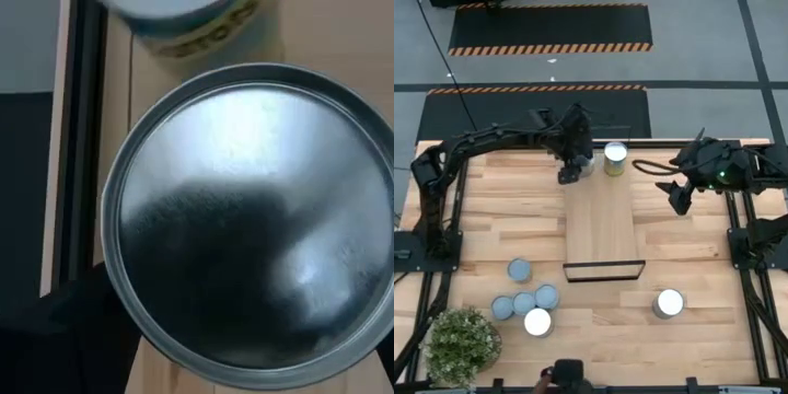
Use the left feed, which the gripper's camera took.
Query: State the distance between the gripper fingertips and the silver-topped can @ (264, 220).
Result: 36 millimeters
